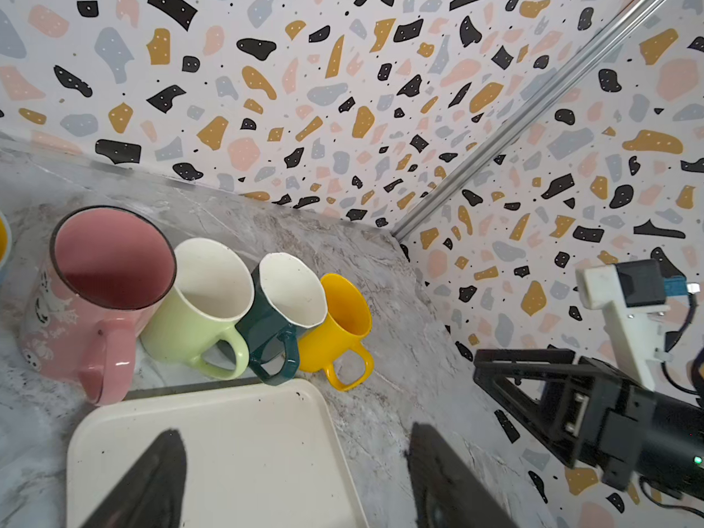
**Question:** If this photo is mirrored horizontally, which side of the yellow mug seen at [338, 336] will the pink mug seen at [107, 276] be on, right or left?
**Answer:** right

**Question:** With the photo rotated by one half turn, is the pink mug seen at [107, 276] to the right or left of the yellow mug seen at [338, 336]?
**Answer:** right

